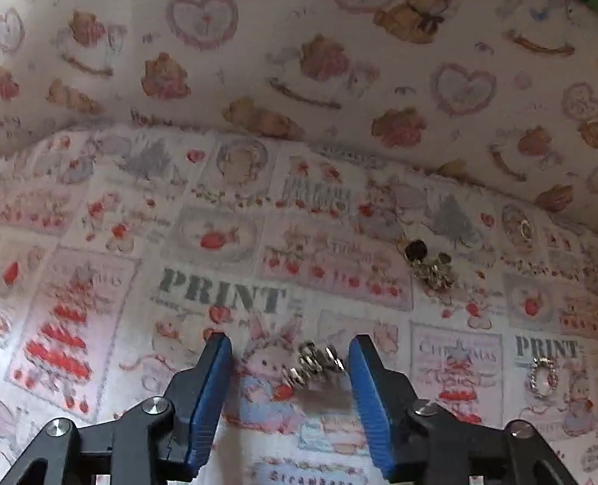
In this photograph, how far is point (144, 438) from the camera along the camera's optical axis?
6.0cm

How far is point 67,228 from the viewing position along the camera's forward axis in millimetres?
144

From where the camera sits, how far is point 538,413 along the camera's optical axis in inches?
4.81

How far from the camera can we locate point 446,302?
150 mm

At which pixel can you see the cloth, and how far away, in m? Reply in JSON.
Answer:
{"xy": [70, 273], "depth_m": 0.131}

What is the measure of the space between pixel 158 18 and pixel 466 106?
162mm

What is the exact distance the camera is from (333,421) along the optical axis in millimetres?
114

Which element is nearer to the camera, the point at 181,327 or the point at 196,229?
the point at 181,327

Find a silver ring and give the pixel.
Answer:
(316,362)

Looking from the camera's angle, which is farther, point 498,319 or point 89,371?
point 498,319

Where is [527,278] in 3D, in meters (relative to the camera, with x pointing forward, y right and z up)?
(0.165, 0.135, -0.020)

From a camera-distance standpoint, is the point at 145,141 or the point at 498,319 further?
the point at 145,141

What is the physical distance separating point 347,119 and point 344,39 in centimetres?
4.8

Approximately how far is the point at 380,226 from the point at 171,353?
0.374ft

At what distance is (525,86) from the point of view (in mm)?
131

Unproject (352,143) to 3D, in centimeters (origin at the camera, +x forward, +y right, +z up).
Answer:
(18.7, 3.1, 5.7)

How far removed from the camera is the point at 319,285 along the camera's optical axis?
14.3cm

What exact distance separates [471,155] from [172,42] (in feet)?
0.582

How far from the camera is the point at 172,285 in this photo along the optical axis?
0.134m
